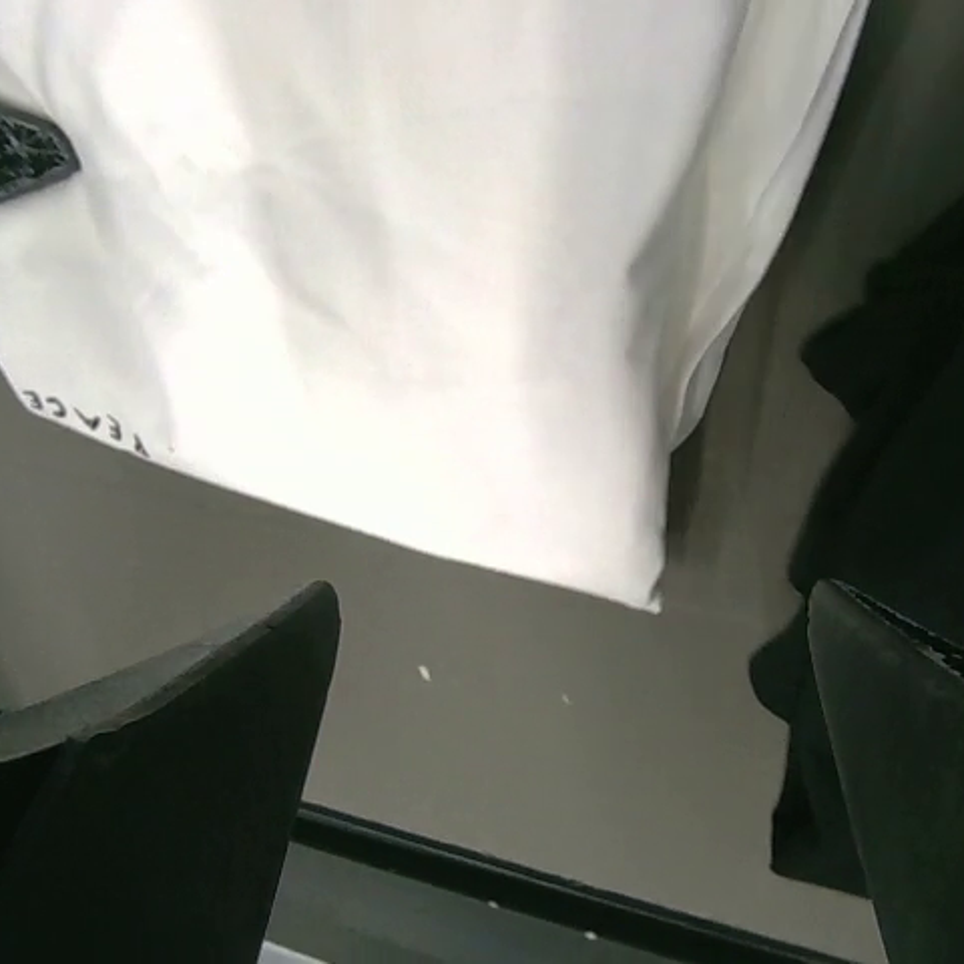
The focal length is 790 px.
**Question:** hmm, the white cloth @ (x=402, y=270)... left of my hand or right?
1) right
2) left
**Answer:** 2

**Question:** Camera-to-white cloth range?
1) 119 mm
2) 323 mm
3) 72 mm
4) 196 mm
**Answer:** 4

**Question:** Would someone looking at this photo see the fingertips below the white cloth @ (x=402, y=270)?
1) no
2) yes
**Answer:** 2

